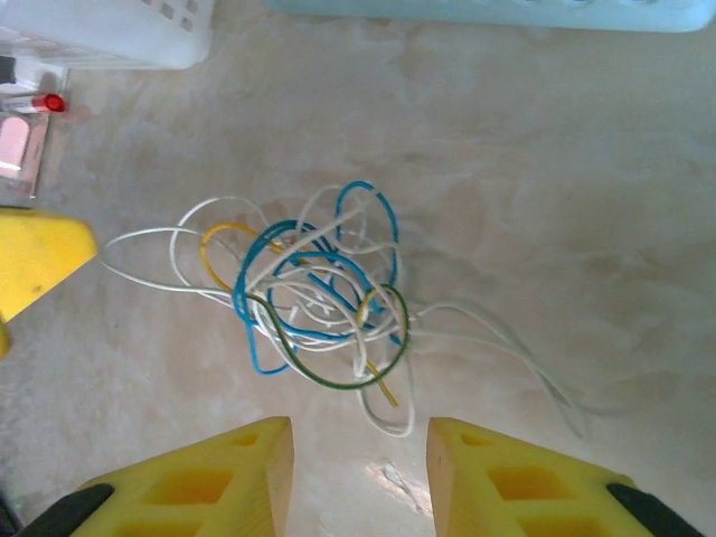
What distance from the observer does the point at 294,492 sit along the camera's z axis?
189 millimetres

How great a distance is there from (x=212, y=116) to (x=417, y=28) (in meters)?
0.137

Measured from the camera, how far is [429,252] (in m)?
0.162

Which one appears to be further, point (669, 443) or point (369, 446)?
point (369, 446)

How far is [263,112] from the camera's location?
0.749 feet

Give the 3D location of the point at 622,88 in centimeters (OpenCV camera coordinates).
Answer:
(7.8, -5.4, 12.8)

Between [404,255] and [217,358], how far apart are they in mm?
122

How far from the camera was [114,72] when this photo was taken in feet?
1.144

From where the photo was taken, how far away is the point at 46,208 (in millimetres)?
413

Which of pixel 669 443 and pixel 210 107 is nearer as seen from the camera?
pixel 669 443

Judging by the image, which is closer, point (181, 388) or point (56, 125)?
point (181, 388)

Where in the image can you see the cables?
[319,297]

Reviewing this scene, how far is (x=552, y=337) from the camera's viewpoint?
0.133m

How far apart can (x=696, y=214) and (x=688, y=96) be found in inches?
1.28

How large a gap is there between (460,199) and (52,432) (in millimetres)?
376

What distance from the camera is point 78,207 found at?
1.197 feet

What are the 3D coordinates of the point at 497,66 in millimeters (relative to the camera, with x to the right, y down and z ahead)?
(49, -72, 153)

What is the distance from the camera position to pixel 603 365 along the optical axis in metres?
0.124
